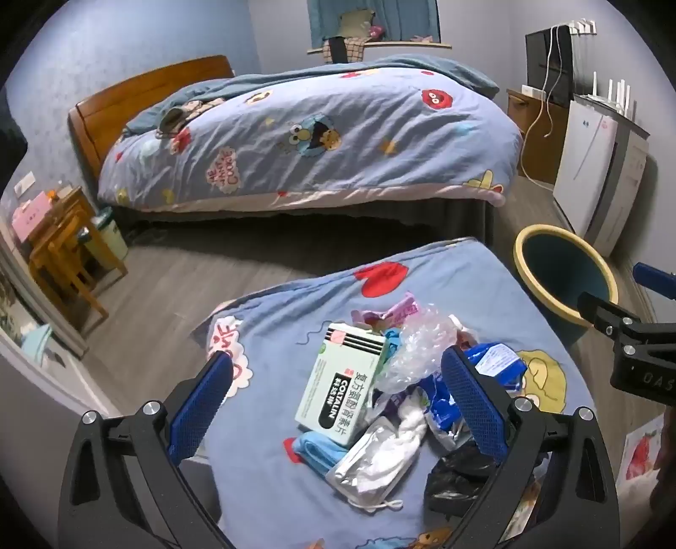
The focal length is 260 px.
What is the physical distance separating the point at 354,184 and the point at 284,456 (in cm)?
56.2

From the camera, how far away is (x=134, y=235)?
1227 mm

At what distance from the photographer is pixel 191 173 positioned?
783mm

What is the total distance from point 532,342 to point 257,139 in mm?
805

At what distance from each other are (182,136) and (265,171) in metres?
0.455

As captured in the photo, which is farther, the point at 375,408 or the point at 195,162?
the point at 195,162

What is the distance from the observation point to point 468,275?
1.333 ft

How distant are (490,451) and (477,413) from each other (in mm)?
17

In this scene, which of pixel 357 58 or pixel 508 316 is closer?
pixel 508 316

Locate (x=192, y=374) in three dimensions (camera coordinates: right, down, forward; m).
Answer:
(-0.395, 0.260, 0.594)

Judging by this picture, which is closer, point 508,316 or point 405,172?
point 508,316

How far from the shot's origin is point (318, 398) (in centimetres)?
27.1

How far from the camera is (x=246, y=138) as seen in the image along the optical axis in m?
0.663

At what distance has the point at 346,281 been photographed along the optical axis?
1.366 ft

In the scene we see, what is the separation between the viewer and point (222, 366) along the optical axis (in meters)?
0.097

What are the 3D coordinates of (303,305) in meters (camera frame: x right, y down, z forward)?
(-0.052, 0.041, 0.396)

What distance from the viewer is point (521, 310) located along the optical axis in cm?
34.0
